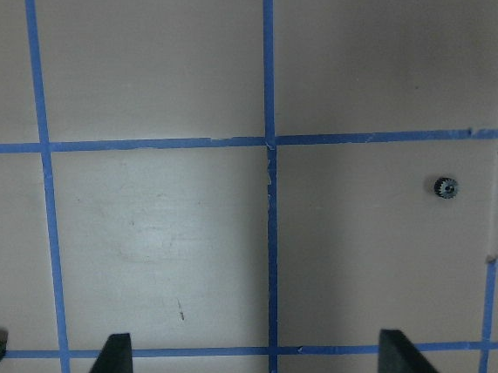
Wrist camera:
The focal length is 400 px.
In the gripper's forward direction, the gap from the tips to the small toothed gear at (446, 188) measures 27.7 cm.
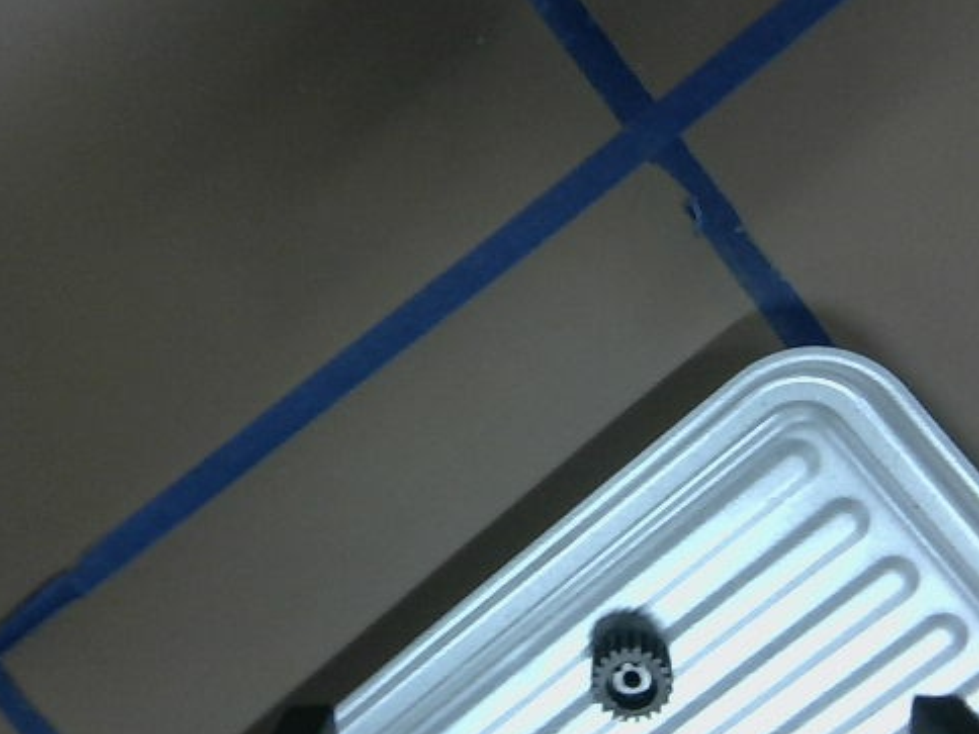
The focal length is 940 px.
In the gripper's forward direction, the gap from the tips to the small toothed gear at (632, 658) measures 7.9 cm.
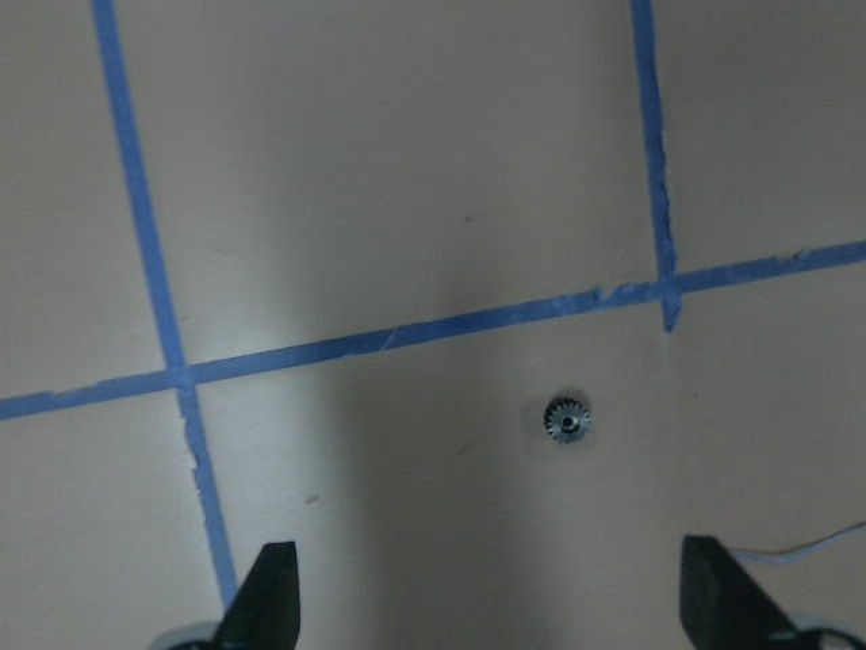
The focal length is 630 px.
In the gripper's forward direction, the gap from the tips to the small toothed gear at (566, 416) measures 15.3 cm.
